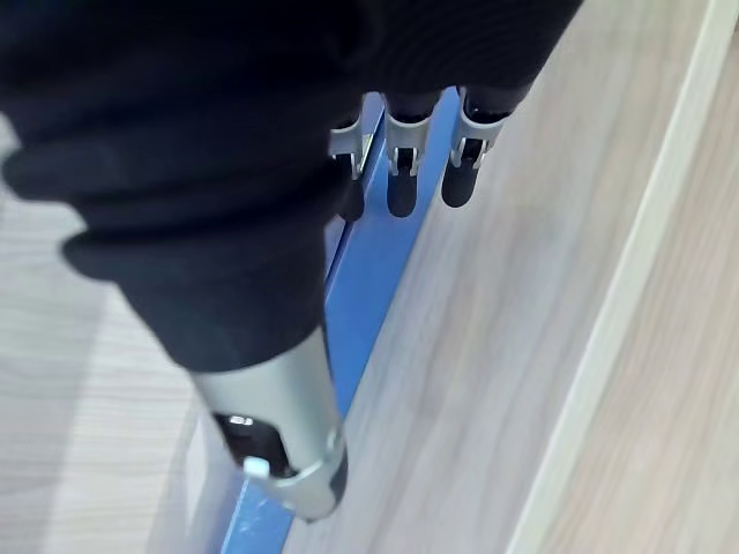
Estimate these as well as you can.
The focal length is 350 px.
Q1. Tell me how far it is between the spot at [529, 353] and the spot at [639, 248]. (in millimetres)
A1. 50

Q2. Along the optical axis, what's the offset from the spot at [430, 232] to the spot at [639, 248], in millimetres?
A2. -60

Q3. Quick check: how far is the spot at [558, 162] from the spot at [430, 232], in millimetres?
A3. 62

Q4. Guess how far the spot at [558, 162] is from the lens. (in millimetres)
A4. 136

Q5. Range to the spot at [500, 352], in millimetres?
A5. 141

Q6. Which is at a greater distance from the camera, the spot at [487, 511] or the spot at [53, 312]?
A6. spot at [53, 312]

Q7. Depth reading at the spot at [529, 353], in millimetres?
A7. 133

